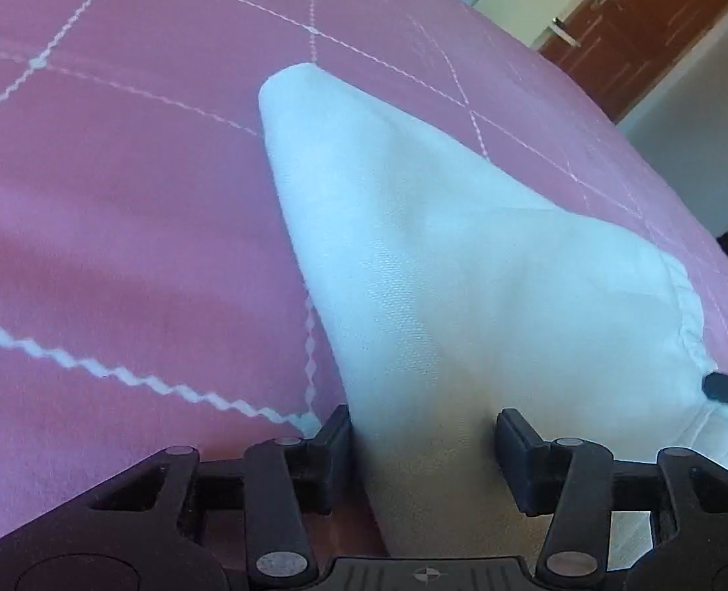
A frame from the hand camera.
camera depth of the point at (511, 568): 6.0 centimetres
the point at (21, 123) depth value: 18.7 centimetres
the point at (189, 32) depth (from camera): 31.2 centimetres
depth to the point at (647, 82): 258.6 centimetres
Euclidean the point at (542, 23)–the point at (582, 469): 213.8 centimetres
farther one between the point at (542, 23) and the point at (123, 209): the point at (542, 23)
